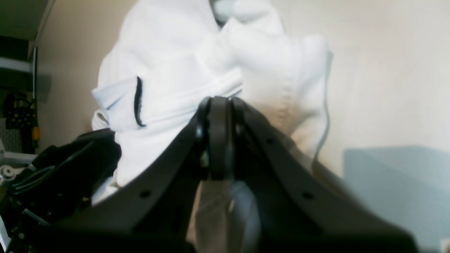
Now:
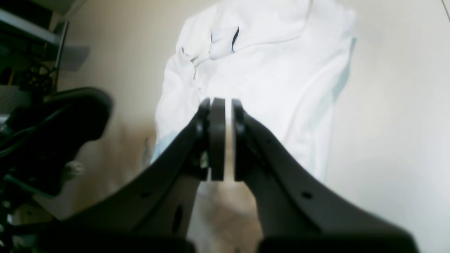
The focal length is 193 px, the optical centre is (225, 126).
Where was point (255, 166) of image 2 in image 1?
on the gripper
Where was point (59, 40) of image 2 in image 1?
[32, 69]
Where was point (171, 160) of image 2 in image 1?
on the gripper
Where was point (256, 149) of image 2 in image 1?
on the gripper
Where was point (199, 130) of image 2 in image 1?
on the gripper
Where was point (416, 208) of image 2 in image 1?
out of view
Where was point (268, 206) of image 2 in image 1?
on the gripper
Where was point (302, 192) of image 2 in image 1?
on the gripper
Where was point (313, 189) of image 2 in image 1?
on the gripper
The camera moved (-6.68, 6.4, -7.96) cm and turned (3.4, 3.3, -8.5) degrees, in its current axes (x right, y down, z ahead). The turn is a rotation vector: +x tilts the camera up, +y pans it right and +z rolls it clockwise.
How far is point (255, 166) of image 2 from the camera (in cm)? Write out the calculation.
Match in image 1: it moves with the camera, so can't triangulate
Depth by eye ≈ 8.4 cm
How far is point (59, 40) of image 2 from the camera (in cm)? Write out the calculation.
Match in image 1: (32, 69)
Lens distortion: small
Without the rotation = (32, 69) rotated by (-3.4, -3.3, 8.5) degrees = (23, 49)
Disparity in x = 23 − 59 = -36 px
Pixels from centre = 23 − 225 = -202 px
Depth = (focal length × move right − pixels from centre × move ahead) ÷ disparity = (193 × (-6.68) − (-202) × (-7.96)) ÷ (-36) = (-1289.24 − 1607.92) ÷ (-36) = -2897.16 ÷ (-36) = 80.5 cm
